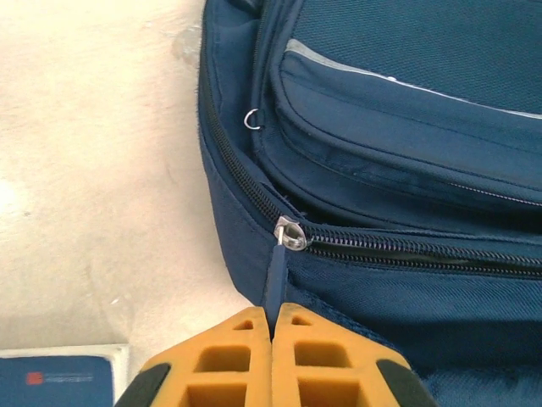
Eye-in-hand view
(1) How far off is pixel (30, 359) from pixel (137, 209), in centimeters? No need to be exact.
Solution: 9 cm
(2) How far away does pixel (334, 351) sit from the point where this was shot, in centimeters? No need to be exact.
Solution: 7 cm
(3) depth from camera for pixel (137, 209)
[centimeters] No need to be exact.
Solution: 21 cm
